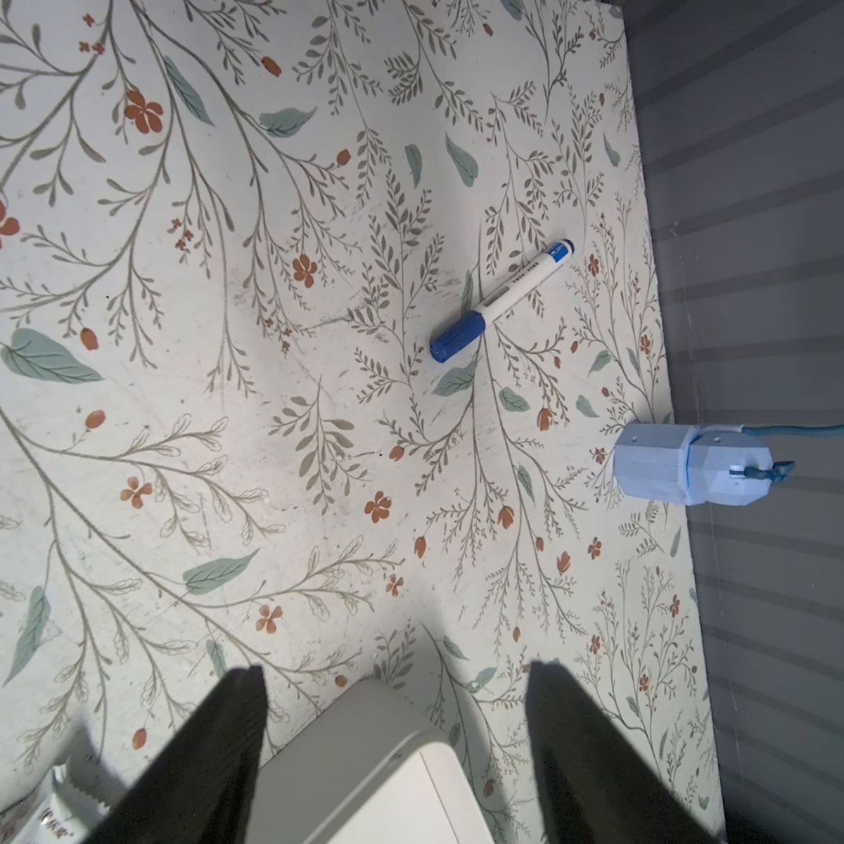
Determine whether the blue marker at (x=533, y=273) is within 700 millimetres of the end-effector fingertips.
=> yes
